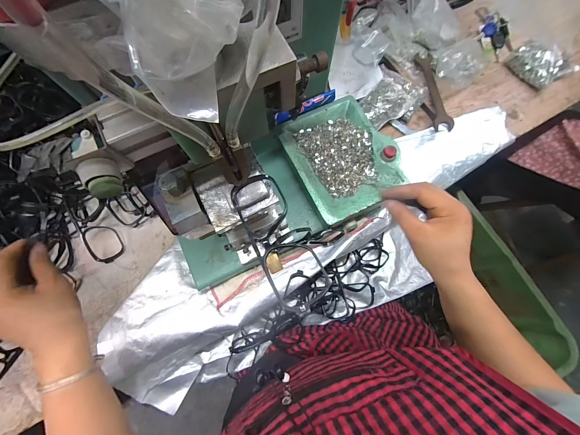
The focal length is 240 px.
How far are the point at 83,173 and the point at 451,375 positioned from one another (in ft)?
1.13

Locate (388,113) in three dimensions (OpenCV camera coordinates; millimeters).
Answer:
(200, -213, 498)

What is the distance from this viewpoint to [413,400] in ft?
0.70

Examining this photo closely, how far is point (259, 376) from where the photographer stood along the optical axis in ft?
0.99

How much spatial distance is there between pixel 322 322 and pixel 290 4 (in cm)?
49.3

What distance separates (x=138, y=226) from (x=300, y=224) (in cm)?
29.7

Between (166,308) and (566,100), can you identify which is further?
(566,100)

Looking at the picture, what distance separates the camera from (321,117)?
432 millimetres

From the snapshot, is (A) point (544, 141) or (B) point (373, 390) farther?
(A) point (544, 141)

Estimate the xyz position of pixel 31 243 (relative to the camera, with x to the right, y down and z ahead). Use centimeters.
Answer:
(-31.8, 3.2, 30.0)

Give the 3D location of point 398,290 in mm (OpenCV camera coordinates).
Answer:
(244, 164, 548)

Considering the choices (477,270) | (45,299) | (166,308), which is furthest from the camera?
(477,270)

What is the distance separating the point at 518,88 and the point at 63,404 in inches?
42.11

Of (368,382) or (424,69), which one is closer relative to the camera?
(368,382)

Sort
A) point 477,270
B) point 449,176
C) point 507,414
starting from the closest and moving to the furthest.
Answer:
1. point 507,414
2. point 449,176
3. point 477,270

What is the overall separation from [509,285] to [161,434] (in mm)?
1791

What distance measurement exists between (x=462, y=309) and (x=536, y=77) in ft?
2.42

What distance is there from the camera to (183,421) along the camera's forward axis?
1.08m

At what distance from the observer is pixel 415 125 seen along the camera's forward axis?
1.796 ft

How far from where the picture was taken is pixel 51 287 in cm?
28.6

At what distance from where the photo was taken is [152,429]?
1070mm

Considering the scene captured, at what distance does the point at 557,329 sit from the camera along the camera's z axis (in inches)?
43.19

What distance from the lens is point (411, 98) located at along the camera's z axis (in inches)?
20.45
